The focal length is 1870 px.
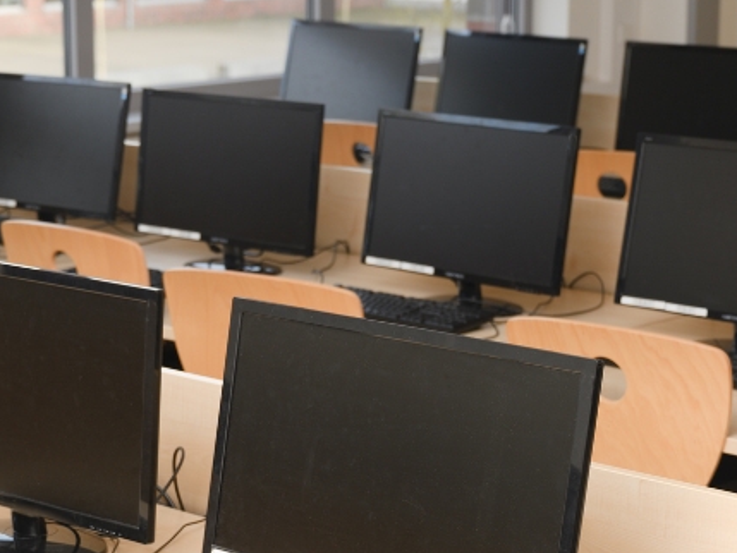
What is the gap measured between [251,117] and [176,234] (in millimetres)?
374

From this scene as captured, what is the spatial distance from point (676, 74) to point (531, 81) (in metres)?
0.56

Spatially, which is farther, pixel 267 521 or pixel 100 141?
pixel 100 141

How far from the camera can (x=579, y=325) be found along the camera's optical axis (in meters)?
3.16

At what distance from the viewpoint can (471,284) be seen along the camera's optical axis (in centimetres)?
420

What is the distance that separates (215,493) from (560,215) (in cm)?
182

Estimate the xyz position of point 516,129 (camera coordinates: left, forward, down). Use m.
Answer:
(-0.31, 4.03, -0.31)

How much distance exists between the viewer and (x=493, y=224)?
4072mm

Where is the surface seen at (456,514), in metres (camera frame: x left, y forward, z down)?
(-0.10, 2.08, 0.26)

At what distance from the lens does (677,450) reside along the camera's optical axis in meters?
3.20

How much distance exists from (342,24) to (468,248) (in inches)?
81.4

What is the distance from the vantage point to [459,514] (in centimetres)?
208

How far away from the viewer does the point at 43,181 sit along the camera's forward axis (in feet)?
16.6

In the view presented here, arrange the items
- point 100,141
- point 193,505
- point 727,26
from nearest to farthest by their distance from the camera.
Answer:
point 193,505, point 100,141, point 727,26

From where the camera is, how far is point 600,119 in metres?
6.52

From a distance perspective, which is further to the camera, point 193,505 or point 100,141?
point 100,141

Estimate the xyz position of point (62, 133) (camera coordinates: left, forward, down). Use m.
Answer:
(0.83, 5.05, -0.39)

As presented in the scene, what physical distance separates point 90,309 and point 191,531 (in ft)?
1.28

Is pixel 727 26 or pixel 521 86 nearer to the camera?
pixel 521 86

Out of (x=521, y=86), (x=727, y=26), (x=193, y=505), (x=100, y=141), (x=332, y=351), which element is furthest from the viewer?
(x=727, y=26)

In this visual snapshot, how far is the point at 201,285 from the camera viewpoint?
3.64 m

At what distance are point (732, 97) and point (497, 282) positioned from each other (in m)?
1.67

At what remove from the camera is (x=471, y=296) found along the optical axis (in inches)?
166
